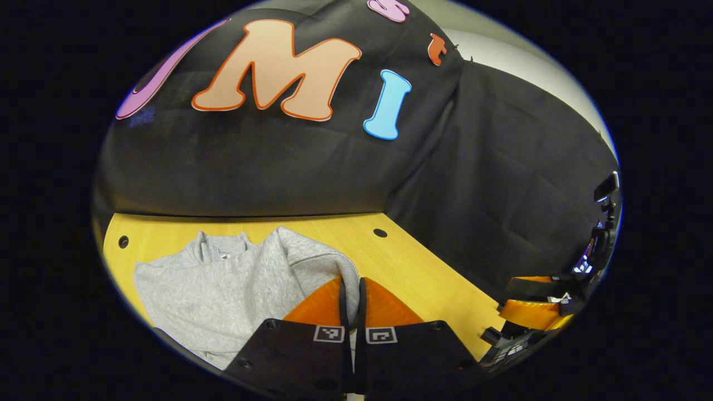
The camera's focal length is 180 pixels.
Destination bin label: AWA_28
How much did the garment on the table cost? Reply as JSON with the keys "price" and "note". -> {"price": null, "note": "The photo can't show what the garment cost."}
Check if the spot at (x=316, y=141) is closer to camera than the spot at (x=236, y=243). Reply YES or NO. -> NO
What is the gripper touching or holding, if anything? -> It's not clear; its fingers are right by the grey fabric
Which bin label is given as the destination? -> The destination bin label is AWA_28.
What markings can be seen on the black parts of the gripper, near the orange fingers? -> Each side has a small square black-and-white marker on it.
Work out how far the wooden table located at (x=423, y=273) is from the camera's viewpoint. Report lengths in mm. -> 457 mm
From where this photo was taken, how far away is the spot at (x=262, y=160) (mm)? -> 365 mm
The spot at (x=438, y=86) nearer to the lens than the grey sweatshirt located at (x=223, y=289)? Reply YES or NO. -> NO
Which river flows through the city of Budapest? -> The Danube flows through Budapest.
